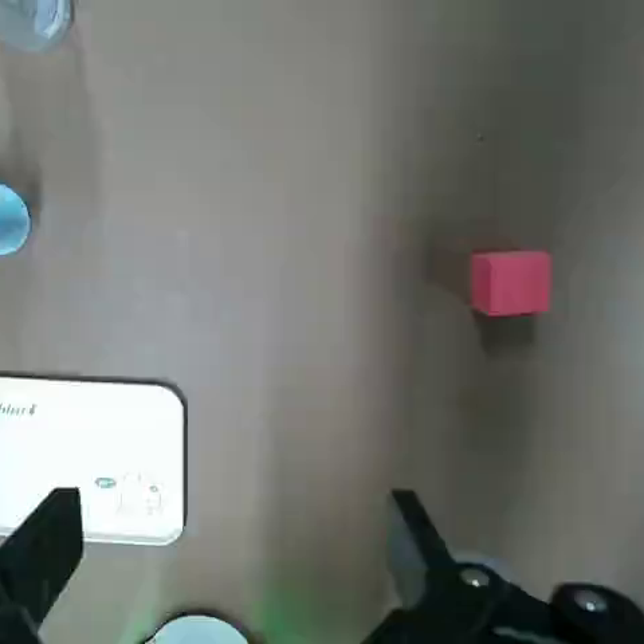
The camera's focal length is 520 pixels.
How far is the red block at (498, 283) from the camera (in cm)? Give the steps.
True size ≈ 8.0 cm
Edge pixels: (471, 283), (550, 283)
Apparent size = 550 - 471 = 79 px
Depth = focal length * true size / apparent size = 520 * 8.0 / 79 = 52.7 cm
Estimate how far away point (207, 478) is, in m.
0.666
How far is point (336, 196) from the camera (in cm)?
58.3
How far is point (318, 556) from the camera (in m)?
0.686
